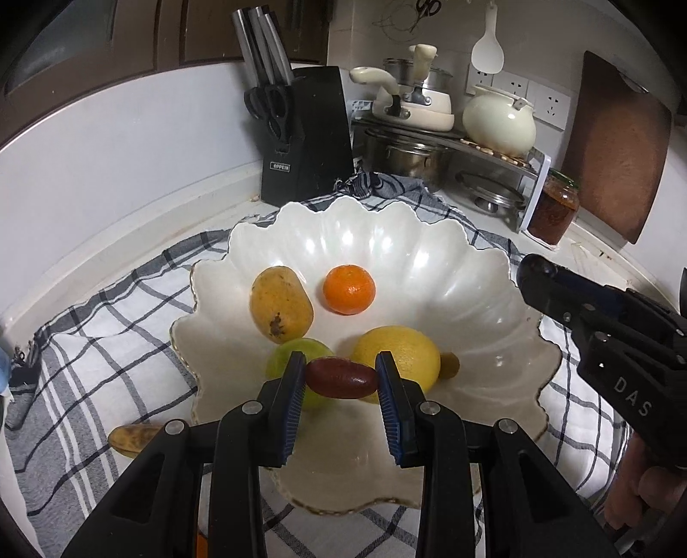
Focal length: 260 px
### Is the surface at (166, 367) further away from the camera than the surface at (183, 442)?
yes

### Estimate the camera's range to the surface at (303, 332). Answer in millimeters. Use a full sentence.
From the lens, the surface at (303, 332) is about 201 millimeters away.

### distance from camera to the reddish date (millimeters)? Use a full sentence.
The distance from the camera to the reddish date comes out to 109 millimeters.

